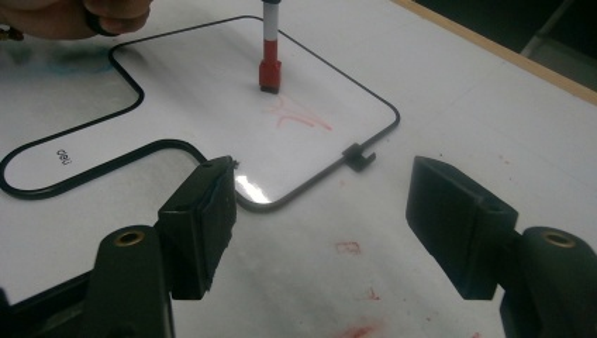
So is the whiteboard at (338, 78) further from the camera than 700 millimetres, would you say? Reply YES or NO. NO
What depth would a depth sensor at the camera report for pixel (37, 228)? Pixel (37, 228) sits 151 millimetres from the camera.
Guess how far pixel (126, 107) is from the lens. From the viewpoint of this photo, pixel (126, 107) is 215 millimetres away.
I want to know how far the red scribble at (299, 117) is from the camera. From the lens, the red scribble at (299, 117) is about 232 millimetres away.
Give me the depth of pixel (145, 27). From where the picture was taken, pixel (145, 27) is about 287 millimetres away.
